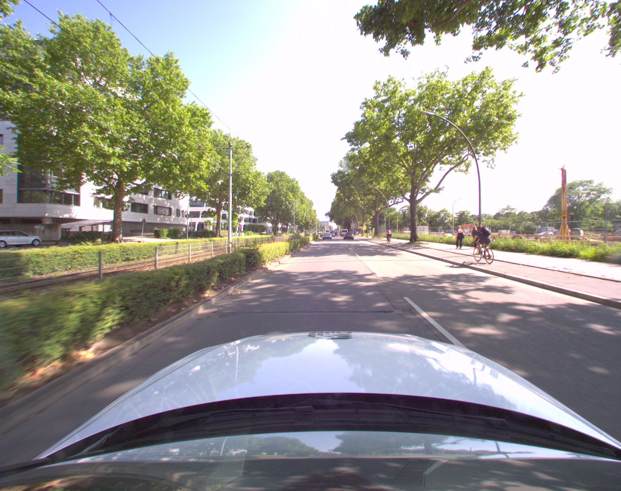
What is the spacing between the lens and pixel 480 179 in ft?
48.4

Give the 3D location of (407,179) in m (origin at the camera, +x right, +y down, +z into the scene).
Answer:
(10.66, -7.11, 28.52)

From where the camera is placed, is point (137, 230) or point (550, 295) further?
point (137, 230)

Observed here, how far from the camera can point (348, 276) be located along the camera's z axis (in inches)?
355

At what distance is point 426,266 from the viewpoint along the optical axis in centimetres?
1150

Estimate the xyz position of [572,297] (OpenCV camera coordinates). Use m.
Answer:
(6.23, 1.22, 6.09)

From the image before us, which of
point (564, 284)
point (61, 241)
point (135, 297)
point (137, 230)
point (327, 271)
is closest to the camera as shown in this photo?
point (135, 297)

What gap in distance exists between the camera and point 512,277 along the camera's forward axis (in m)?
8.53

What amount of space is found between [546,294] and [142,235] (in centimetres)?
5209

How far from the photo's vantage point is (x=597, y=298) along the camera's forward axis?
5.71 metres

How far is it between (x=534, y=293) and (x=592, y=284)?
1848mm

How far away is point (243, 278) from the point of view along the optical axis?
8737 millimetres

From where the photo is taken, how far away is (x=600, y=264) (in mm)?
9932

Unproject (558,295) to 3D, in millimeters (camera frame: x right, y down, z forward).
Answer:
(6105, 1205, 6319)

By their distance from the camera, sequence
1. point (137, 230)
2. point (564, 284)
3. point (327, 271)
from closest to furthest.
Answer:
point (564, 284) < point (327, 271) < point (137, 230)

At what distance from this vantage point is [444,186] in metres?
25.2

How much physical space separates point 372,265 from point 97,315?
33.3ft

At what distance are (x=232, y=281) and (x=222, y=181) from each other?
47845mm

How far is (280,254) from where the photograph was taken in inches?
601

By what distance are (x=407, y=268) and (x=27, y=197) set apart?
47356 millimetres

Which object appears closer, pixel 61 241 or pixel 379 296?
pixel 379 296

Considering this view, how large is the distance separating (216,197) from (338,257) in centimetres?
4510

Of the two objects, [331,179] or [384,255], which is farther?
[331,179]
